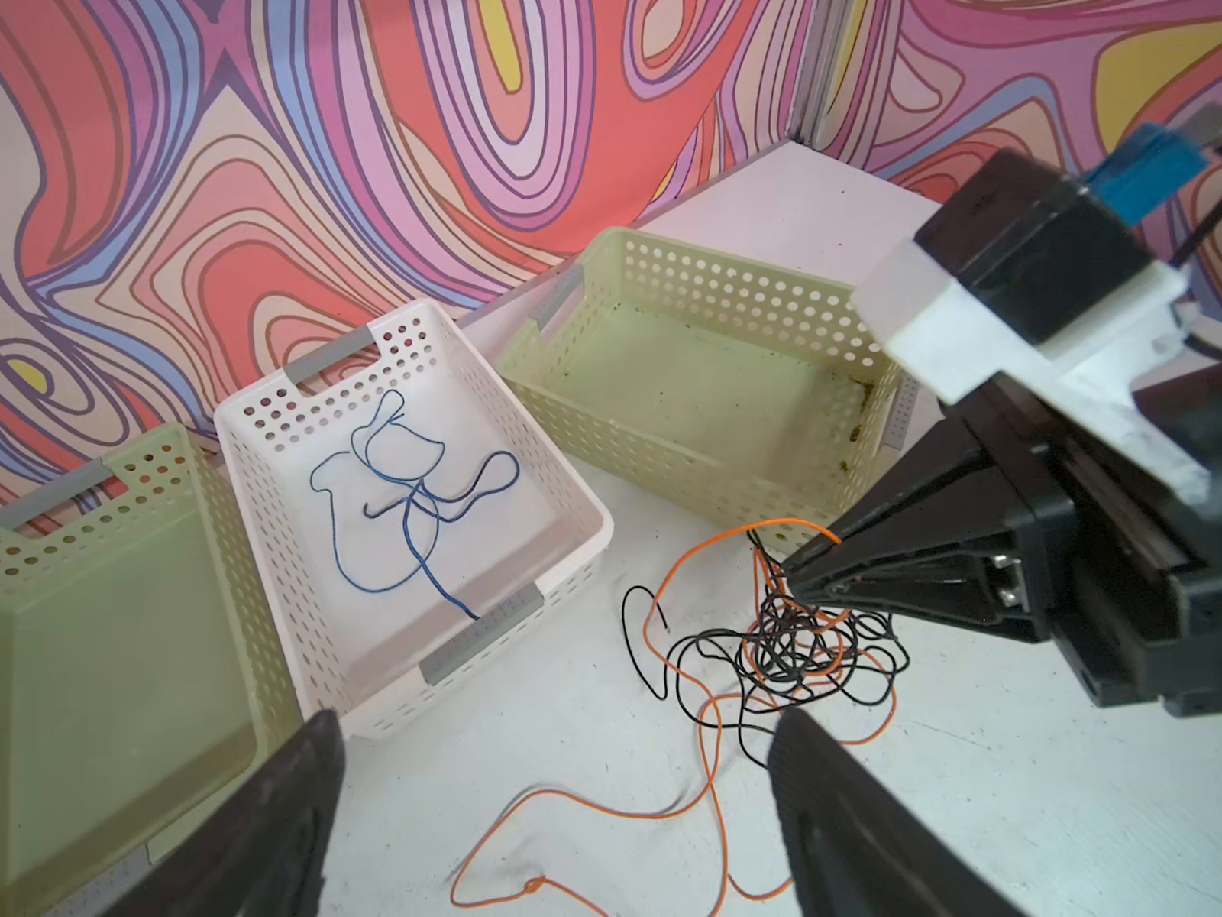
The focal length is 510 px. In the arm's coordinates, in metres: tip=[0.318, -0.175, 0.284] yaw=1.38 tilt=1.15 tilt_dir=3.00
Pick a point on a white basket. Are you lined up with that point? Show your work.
White basket: pixel (587, 495)
Going straight down, the gripper lands at: (600, 848)
Error right in the picture ≈ 0.006 m (measured in the arm's xy plane; from this camera angle, the point appears left of the landing spot)
Error up in the picture ≈ 0.174 m
Picture right, in the arm's axes = (cos(yaw), sin(yaw)) = (cos(1.38), sin(1.38)) = (0.190, 0.982)
Picture up, in the arm's axes = (-sin(yaw), cos(yaw)) = (-0.982, 0.190)
Move = error right × picture right + error up × picture up = 0.006 × (0.190, 0.982) + 0.174 × (-0.982, 0.190) = (-0.170, 0.039) m
New position = tip + move = (0.318, -0.175) + (-0.170, 0.039) = (0.148, -0.136) m
Length of the move = √((-0.170)² + 0.039²) = 0.174 m
Lined up (within 0.02 m)? 0.174 ≥ 0.02, so no
